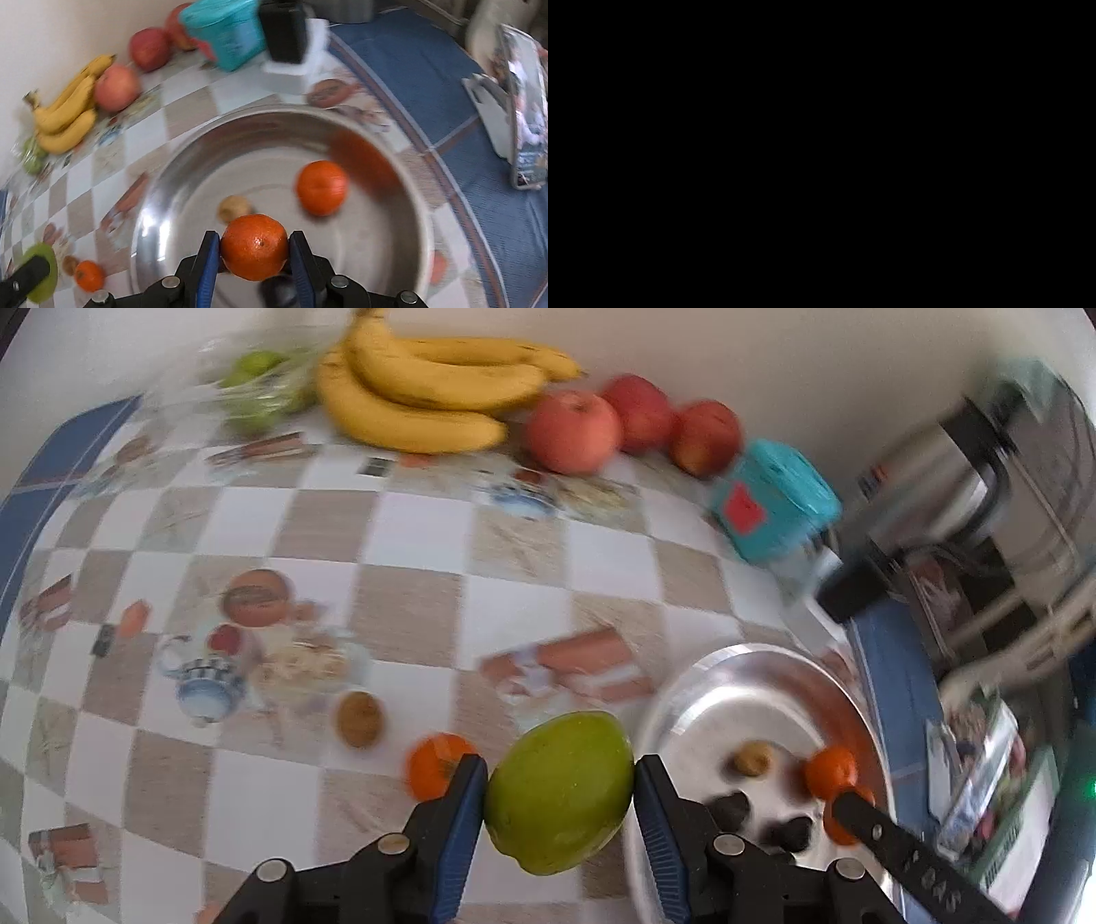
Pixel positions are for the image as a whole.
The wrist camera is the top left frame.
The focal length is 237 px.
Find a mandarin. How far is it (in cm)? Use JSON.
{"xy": [255, 246], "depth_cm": 11.2}
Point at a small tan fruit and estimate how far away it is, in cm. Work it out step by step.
Pixel: (234, 207)
Endpoints: (217, 215), (249, 200)
Size in the image = √((249 − 217)² + (215 − 200)²) = 35 px
Physical size ≈ 2.7 cm
Depth = focal length × physical size ÷ size in the image = 237 × 2.7 ÷ 35 = 18.3 cm
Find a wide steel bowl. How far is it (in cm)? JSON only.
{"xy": [175, 181], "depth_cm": 20.8}
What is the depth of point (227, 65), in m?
0.271
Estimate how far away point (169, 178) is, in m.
0.205
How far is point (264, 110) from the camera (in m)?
0.197
